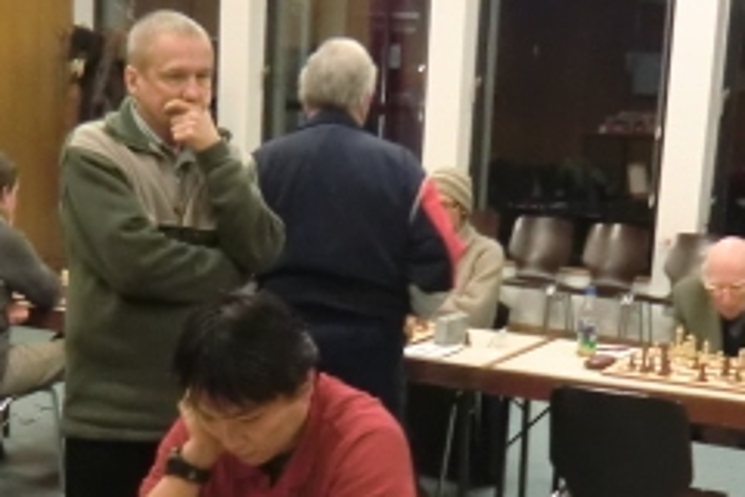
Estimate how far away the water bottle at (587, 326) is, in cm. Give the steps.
Edges: (585, 291), (587, 357)
Physical size ~ 23.1 cm
Apparent size = sqrt((587 - 585)**2 + (357 - 291)**2) = 66 px
Focal length ~ 1380 px
Depth = focal length * physical size / apparent size = 1380 * 23.1 / 66 = 483.0 cm
